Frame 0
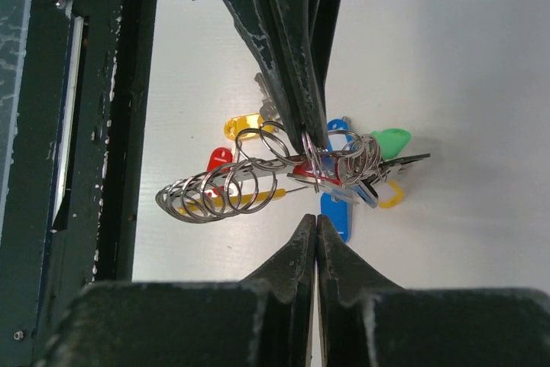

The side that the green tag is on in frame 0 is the right.
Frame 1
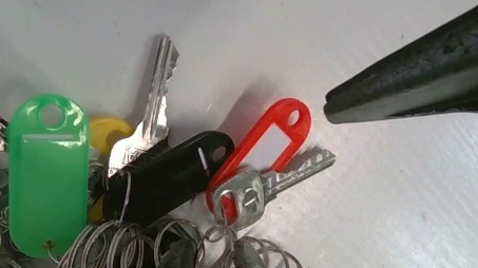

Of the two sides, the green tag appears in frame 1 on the left.
